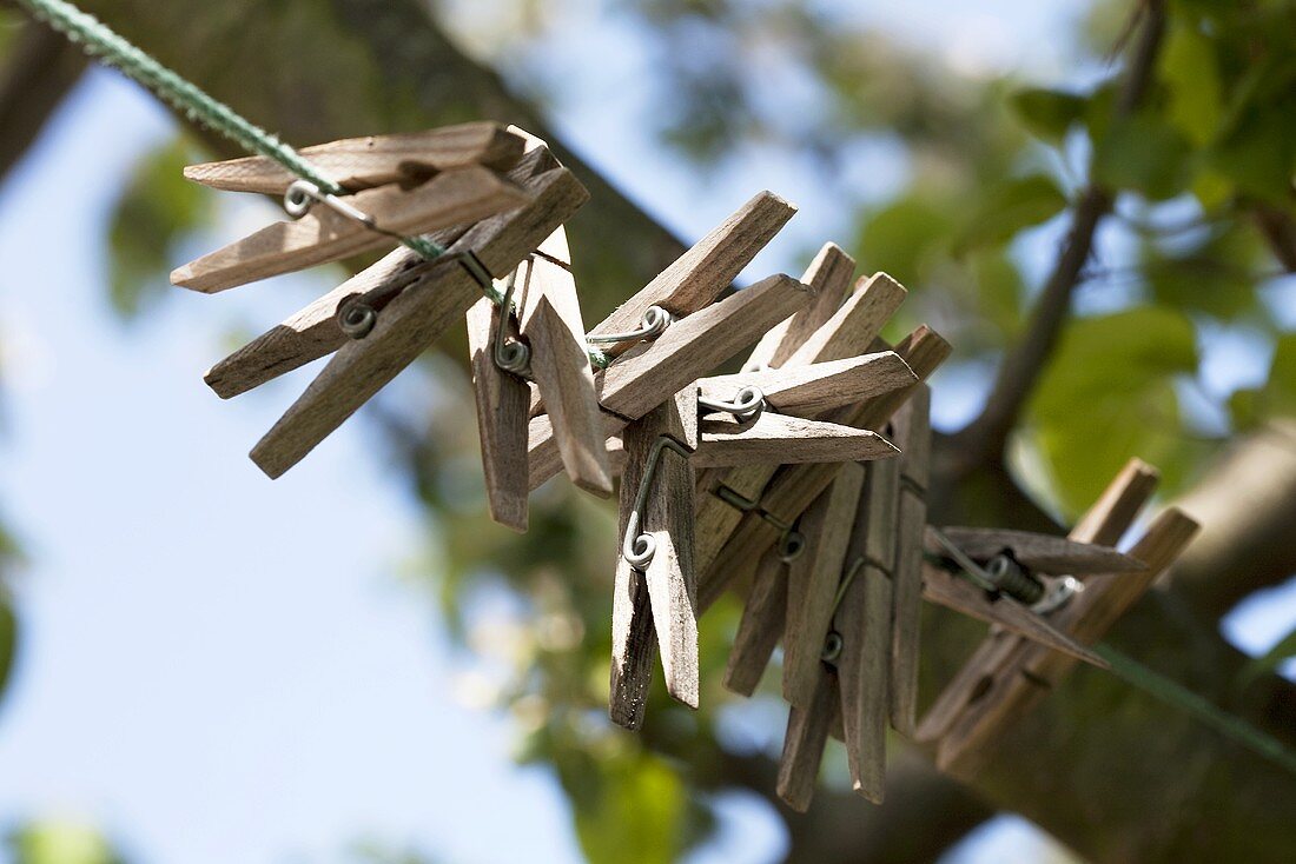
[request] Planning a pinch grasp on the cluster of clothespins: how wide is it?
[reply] 9.5 cm
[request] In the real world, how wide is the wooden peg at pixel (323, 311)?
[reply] 0.9 cm
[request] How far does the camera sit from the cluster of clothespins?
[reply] 37.0 cm
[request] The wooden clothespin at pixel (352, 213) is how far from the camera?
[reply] 32.9 cm
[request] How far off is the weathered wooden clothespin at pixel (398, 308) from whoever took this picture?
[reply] 34.5 cm
